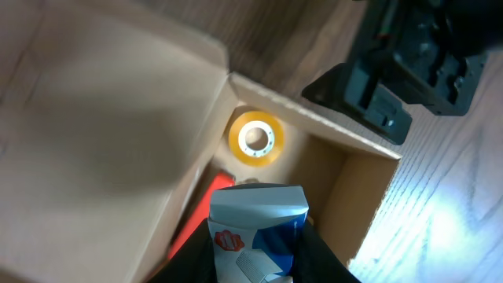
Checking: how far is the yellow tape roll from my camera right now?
0.258 m

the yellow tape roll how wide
0.055 m

